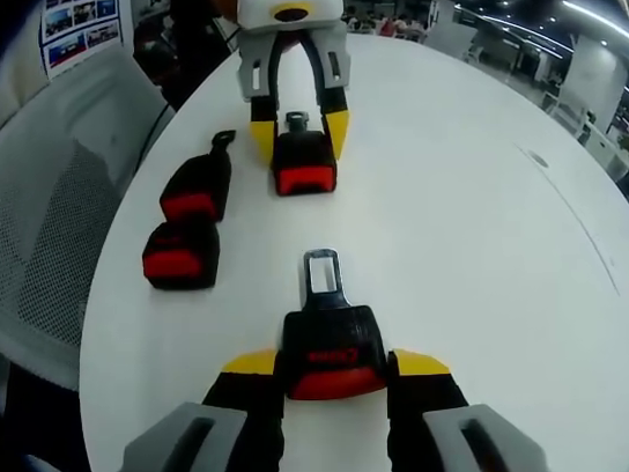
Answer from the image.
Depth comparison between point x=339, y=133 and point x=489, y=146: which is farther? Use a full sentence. Measured from the camera, the farther of point x=339, y=133 and point x=489, y=146 is point x=489, y=146.
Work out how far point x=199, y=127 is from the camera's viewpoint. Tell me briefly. The photo places point x=199, y=127 at a depth of 300 mm.
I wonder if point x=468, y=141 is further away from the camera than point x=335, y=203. yes
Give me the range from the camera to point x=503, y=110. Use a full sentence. The distance between the camera and point x=503, y=110 comes out to 404 mm.
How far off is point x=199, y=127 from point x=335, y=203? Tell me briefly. The distance separating point x=335, y=203 and point x=199, y=127 is roughly 246 mm.
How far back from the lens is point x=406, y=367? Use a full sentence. Seen from the camera, point x=406, y=367 lies at a depth of 83 mm.
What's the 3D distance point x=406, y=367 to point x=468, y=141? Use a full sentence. Measured in 3D, the distance from point x=406, y=367 to point x=468, y=141 is 337 mm.
